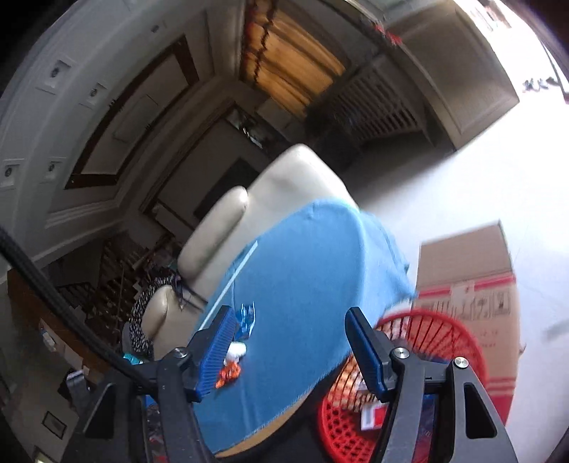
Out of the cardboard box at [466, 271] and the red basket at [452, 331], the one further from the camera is the cardboard box.
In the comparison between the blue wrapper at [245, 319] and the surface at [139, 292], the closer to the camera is the blue wrapper at [245, 319].
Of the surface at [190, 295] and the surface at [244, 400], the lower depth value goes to the surface at [244, 400].
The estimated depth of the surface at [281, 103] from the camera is 392.2 cm.
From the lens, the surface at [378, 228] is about 44.6 cm away.
